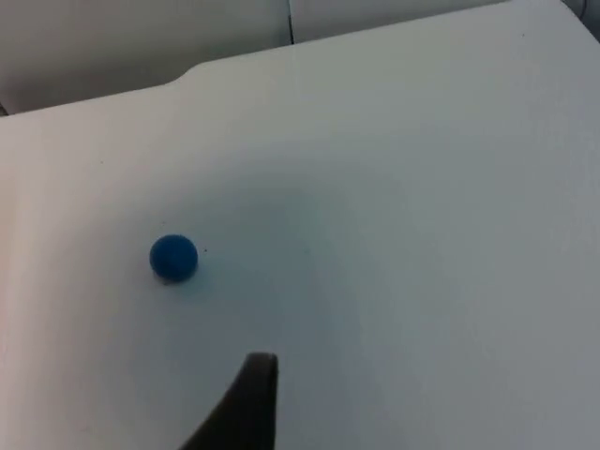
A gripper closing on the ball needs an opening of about 4.1 centimetres.
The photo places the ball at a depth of 50.9 centimetres.
